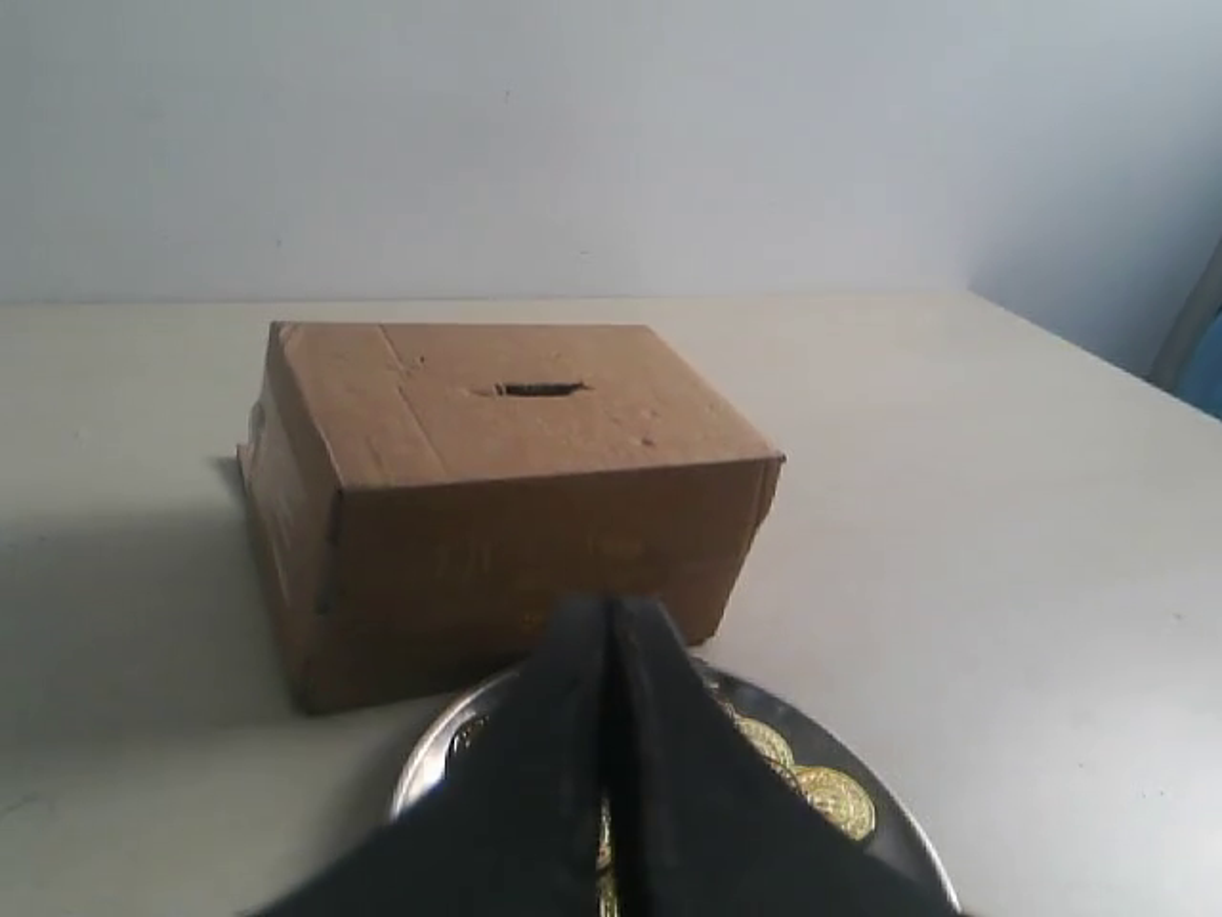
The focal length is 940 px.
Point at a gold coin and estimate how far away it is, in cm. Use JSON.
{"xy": [842, 801], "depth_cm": 37.0}
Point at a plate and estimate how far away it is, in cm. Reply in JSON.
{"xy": [898, 839], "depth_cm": 36.1}
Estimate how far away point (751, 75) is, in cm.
76.8
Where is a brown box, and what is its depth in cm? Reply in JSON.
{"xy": [447, 476], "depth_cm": 33.3}
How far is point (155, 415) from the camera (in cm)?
51.6
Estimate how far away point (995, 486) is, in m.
0.655
